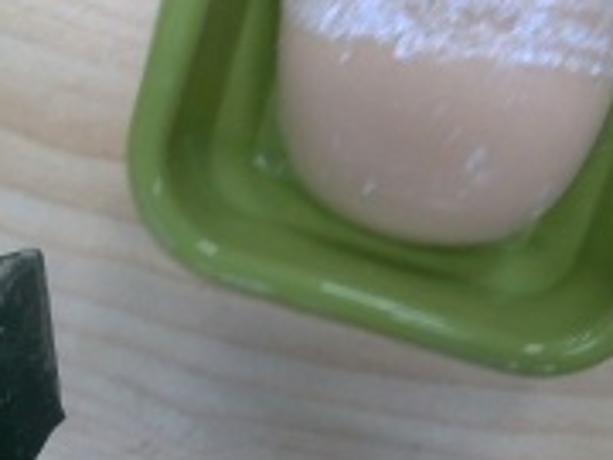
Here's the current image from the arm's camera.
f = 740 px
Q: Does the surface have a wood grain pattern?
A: Yes, it does.
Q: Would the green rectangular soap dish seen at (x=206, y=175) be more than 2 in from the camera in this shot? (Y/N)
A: Y.
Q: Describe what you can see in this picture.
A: A shiny green dish with rounded corners holds a smooth, pale pinkish-beige object with a whitish, rough-looking band, on a light wood-grain surface, with a dark piece at the left edge.
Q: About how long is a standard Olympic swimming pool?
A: An Olympic swimming pool is 50 metres long.
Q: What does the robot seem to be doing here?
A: Possibly reaching for the dish or its contents
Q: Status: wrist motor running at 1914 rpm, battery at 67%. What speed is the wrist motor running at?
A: The wrist motor is running at 1914 rpm.
